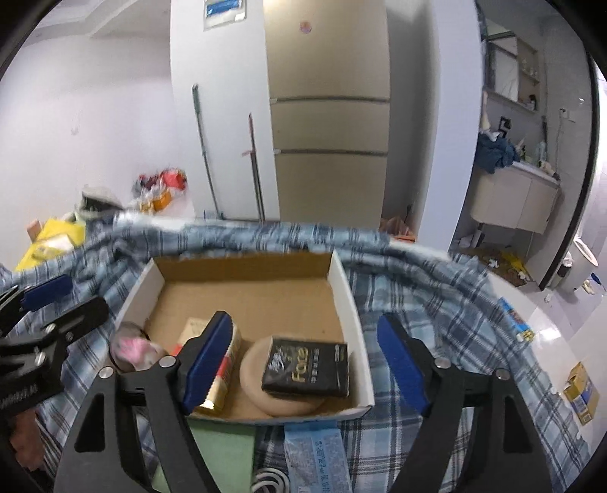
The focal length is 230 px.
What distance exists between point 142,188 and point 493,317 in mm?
3146

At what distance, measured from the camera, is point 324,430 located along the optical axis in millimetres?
133

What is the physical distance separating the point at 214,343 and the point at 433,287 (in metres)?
0.245

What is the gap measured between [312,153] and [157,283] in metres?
0.899

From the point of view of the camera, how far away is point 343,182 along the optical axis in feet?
3.414

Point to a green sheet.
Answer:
(224,451)

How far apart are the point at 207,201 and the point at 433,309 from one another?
189.4cm

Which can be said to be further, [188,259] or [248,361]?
[188,259]

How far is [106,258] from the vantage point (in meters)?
0.288

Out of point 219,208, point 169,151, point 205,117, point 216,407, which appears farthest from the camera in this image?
point 169,151

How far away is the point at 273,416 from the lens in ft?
0.516

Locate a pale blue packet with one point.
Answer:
[315, 455]

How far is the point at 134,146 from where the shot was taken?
2.110 metres

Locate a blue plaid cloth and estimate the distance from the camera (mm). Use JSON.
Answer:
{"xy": [436, 303], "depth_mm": 238}

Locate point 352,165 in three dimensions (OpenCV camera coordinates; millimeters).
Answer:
(223, -397, 982)

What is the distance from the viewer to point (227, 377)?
0.581ft

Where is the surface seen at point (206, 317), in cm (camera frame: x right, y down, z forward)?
(-10.9, 7.3, 24.1)

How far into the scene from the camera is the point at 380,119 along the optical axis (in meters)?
0.834

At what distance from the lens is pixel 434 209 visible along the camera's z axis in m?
1.093

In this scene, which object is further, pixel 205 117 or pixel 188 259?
pixel 205 117

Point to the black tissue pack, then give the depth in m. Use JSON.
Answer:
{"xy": [305, 366], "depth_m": 0.160}
